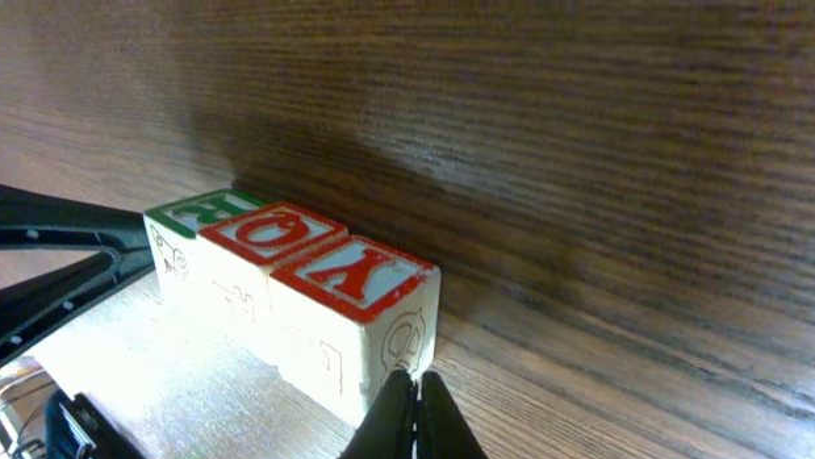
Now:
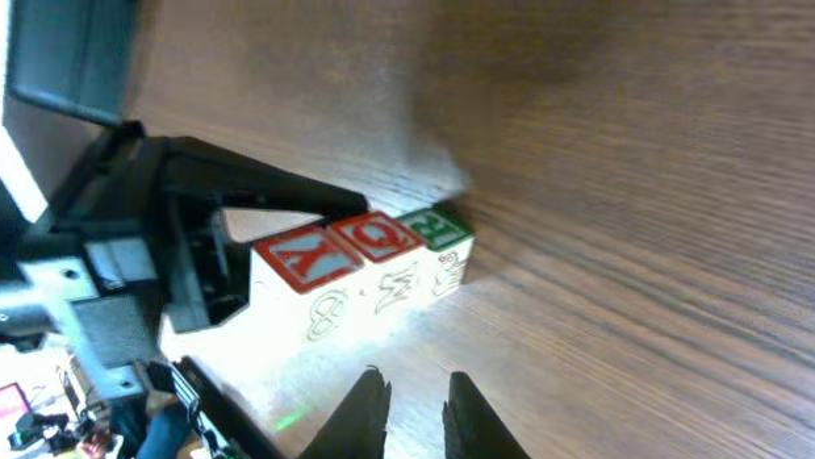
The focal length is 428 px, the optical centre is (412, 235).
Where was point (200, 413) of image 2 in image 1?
[89, 458]
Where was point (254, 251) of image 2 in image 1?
moved
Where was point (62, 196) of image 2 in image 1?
out of view
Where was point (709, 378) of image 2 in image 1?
[636, 428]
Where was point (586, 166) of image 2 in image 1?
[424, 99]
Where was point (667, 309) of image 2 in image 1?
[565, 323]
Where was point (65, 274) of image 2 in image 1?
out of view
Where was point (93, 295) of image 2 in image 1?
out of view
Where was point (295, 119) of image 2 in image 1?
[95, 86]
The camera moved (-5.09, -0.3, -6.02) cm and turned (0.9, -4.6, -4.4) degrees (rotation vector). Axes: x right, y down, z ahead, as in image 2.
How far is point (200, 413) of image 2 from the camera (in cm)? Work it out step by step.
In image 1: (89, 458)
Lens distortion: small
Corrected for the turn = (89, 458) rotated by (-0.9, 4.6, 4.4) degrees = (123, 431)
Shift in x = 123 - 200 = -77 px
Pixels from centre = 123 - 412 = -289 px
Depth = (focal length × move right - pixels from centre × move ahead) / shift = (428 × (-5.09) - (-289) × (-6.02)) / (-77) = (-2178.52 - 1739.78) / (-77) = -3918.3 / (-77) = 50.9 cm
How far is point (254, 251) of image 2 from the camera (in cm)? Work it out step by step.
In image 1: it moved, so can't triangulate
Depth by eye ≈ 14.9 cm
